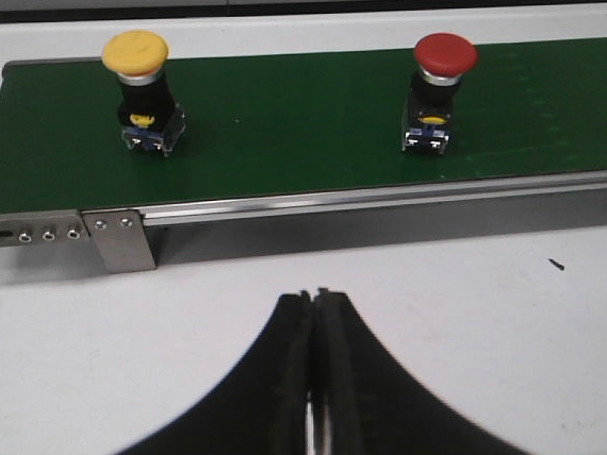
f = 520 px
Q1. How much farther from the viewer is the spot at (112, 67) than the spot at (403, 394)? Answer in a sentence.
A1. From the viewpoint, the spot at (112, 67) is farther than the spot at (403, 394) by approximately 227 mm.

Q2. So how far is the spot at (199, 302) from the bare white table @ (504, 339)? Answer in a sentence.
A2. A string stretched from the spot at (199, 302) to the bare white table @ (504, 339) would measure 210 mm.

Q3. How far away from the viewer does the yellow button @ (141, 91) sit? Tell me briefly.
A3. The yellow button @ (141, 91) is at a depth of 318 mm.

Q4. Who's closer to the camera, the bare white table @ (504, 339) or the spot at (56, 36)? Answer in a sentence.
A4. Looking at the bare white table @ (504, 339) and the spot at (56, 36), what sits nearer the lens is the bare white table @ (504, 339).

Q5. How far does the camera sit from the spot at (458, 378)? Answer in a sentence.
A5. The z-distance from the camera to the spot at (458, 378) is 341 mm.

Q6. Let me know the depth of the spot at (199, 302). Answer in a sentence.
A6. Looking through the camera, the spot at (199, 302) is about 368 mm away.

